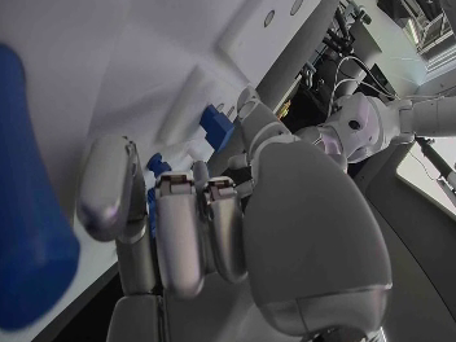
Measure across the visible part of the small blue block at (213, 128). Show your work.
Actual size: about 2.1 cm
Endpoints: (206, 136), (226, 116)
Size in the image = sqrt((226 - 206)^2 + (136 - 116)^2) = 28 px
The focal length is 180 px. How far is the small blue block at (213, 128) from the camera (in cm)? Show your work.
Depth = focal length * actual size / size in the image = 180 * 2.1 / 28 = 13.5 cm
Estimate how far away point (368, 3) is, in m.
2.002
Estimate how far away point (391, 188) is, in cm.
179.4
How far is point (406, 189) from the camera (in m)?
1.555
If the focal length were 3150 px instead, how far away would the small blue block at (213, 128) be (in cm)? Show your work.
Depth = focal length * actual size / size in the image = 3150 * 2.1 / 28 = 236.2 cm
